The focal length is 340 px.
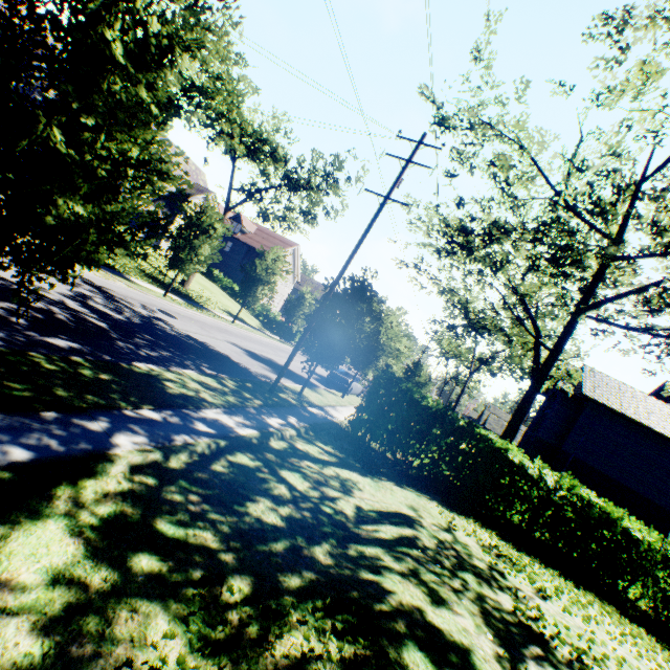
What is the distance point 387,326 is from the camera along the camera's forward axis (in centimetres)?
2241

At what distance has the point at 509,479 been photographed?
11844 mm

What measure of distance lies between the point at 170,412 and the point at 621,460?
23263 millimetres

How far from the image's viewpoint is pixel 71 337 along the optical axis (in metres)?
8.17

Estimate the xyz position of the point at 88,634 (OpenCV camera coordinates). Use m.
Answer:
(-2.08, 2.53, 2.82)

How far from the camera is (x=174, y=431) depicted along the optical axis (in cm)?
655

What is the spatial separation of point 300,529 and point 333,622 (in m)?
2.02

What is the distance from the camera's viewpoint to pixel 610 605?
916 centimetres

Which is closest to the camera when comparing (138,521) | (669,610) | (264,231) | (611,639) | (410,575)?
(138,521)

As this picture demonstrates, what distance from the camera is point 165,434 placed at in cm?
628

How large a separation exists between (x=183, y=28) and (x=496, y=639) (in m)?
9.99

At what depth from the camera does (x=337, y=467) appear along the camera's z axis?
9.84m

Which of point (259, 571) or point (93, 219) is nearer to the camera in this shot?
point (259, 571)

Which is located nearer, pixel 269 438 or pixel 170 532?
pixel 170 532

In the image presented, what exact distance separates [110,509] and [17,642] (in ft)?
5.54

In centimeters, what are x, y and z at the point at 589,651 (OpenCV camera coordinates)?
(459, 570, 603)

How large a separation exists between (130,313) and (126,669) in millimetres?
12605

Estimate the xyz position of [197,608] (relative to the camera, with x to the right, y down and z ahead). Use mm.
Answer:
(-1448, 2879, 3523)

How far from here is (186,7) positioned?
450cm

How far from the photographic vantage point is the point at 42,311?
862 cm

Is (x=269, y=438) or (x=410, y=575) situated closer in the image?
(x=410, y=575)

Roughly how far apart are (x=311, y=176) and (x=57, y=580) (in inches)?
1278

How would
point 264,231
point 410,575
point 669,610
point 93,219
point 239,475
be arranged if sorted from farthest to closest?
point 264,231, point 669,610, point 239,475, point 410,575, point 93,219
